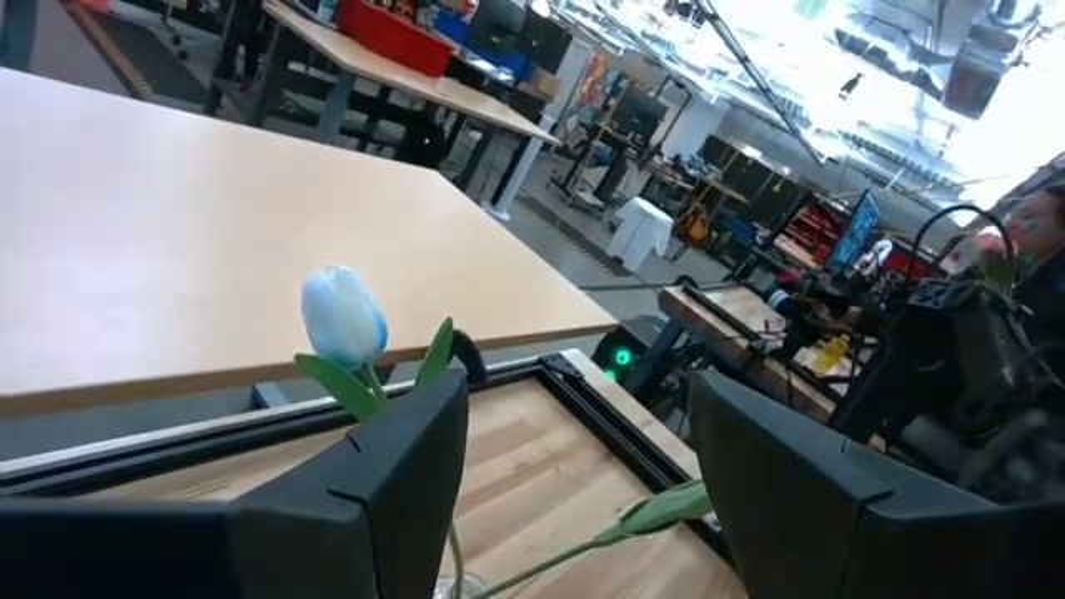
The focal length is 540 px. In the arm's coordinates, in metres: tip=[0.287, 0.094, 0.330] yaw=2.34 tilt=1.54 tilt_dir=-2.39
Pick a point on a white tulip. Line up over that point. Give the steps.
White tulip: at (341, 316)
Spot straight below the gripper: below the picture
Gap right in the picture ≈ -0.067 m
Gap up in the picture ≈ 0.115 m
Picture right, in the arm's axes = (cos(yaw), sin(yaw)) = (cos(2.34), sin(2.34)) = (-0.696, 0.718)
Picture up, in the arm's axes = (-sin(yaw), cos(yaw)) = (-0.718, -0.696)
Move = gap right * picture right + gap up * picture up = -0.067 * (-0.696, 0.718) + 0.115 * (-0.718, -0.696) = (-0.036, -0.128) m
Goal = tip + move = (0.287, 0.094) + (-0.036, -0.128) = (0.251, -0.034) m
Length of the move = sqrt((-0.036)^2 + (-0.128)^2) = 0.133 m
Lined up to begin with (within 0.02 m)? 0.133 >= 0.02, so no
